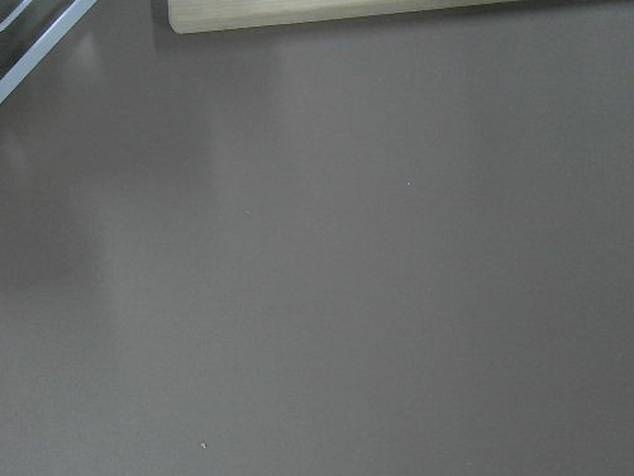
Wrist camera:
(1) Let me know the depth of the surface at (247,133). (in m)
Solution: Around 0.366 m
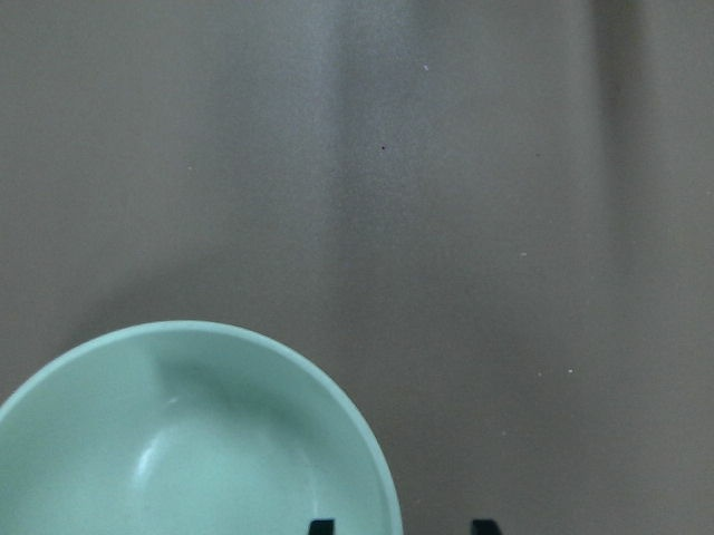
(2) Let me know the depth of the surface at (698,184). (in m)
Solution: Around 0.232 m
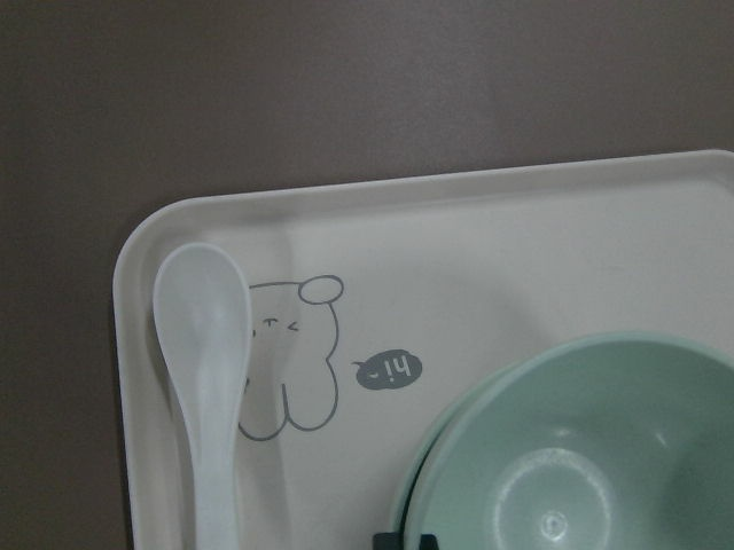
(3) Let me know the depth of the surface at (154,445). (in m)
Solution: Around 0.205 m
